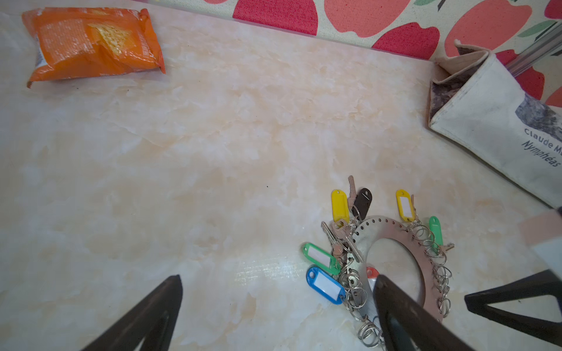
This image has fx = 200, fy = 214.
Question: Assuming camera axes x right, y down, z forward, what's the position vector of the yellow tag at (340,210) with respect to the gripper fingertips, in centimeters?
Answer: (8.8, -0.2, 17.5)

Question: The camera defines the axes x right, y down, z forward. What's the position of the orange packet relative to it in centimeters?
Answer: (-20.5, -13.8, 22.3)

